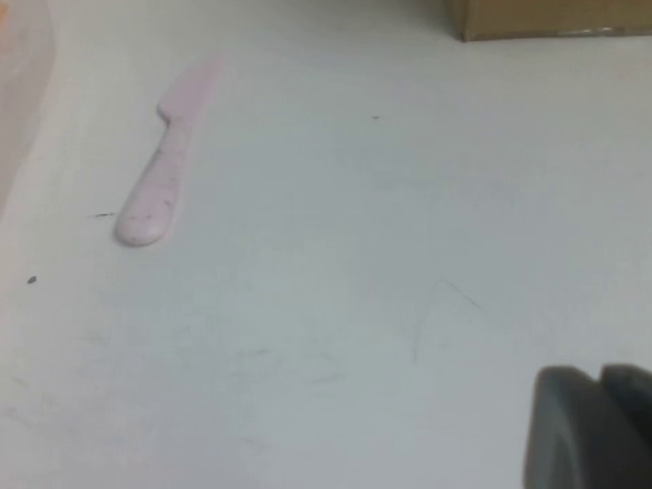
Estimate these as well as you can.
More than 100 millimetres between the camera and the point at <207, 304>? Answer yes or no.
yes
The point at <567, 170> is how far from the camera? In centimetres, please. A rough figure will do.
36 centimetres
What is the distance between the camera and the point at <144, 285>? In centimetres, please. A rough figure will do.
32 centimetres
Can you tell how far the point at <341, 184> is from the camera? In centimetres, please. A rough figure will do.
36 centimetres
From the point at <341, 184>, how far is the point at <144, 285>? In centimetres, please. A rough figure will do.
10 centimetres
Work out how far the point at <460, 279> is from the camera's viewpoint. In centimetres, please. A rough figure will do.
31 centimetres
